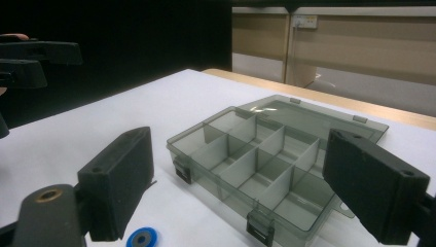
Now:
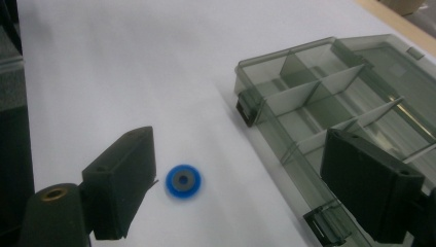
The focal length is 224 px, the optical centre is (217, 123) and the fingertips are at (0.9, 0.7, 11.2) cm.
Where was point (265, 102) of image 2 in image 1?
[191, 158]
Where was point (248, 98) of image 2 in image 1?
[179, 161]
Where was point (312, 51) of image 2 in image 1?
[221, 120]
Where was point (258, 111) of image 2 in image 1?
[190, 168]
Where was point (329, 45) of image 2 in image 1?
[233, 112]
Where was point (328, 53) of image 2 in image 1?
[235, 117]
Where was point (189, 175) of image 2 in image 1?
[146, 234]
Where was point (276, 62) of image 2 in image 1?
[197, 133]
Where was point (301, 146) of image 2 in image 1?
[229, 180]
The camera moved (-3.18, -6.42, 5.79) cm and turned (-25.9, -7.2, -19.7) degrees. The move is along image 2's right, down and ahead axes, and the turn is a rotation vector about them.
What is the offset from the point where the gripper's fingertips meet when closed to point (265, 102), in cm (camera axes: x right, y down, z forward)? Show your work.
Match in image 1: (191, 158)
Lens distortion: small
Without the rotation = (191, 158) rotated by (25.9, 7.2, 19.7) degrees = (226, 50)
Parallax in y = 50 − 102 = -52 px
Pixels from centre = 50 − 123 = -73 px
Depth = (focal length × move down − pixels from centre × move ahead) / parallax = (224 × (-6.42) − (-73) × 5.79) / (-52) = (-1438.08 − (-422.67)) / (-52) = -1015.41 / (-52) = 19.5 cm
Right of the camera = (x − centre x) × depth / focal length = (265 − 217) × 19.5 / 224 = 4.2 cm
Down from the camera = (y − centre y) × depth / focal length = (102 − 123) × 19.5 / 224 = -1.8 cm
Offset = (right, down, depth) − fingertips = (4.2, -1.8, 19.5) − (0.9, 0.7, 11.2) = (3.3, -2.5, 8.3) cm
Between the fingers? no
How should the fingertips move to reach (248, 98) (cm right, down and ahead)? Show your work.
Match in image 1: (179, 161)
Lens distortion: small
Without the rotation = (179, 161) rotated by (25.9, 7.2, 19.7) degrees = (214, 49)
Parallax in y = 49 − 98 = -49 px
Pixels from centre = 49 − 123 = -74 px
Depth = (focal length × move down − pixels from centre × move ahead) / parallax = (224 × (-6.42) − (-74) × 5.79) / (-49) = (-1438.08 − (-428.46)) / (-49) = -1009.62 / (-49) = 20.6 cm
Right of the camera = (x − centre x) × depth / focal length = (248 − 217) × 20.6 / 224 = 2.9 cm
Down from the camera = (y − centre y) × depth / focal length = (98 − 123) × 20.6 / 224 = -2.3 cm
Offset = (right, down, depth) − fingertips = (2.9, -2.3, 20.6) − (0.9, 0.7, 11.2) = (2.0, -3.0, 9.4) cm
Between the fingers? no
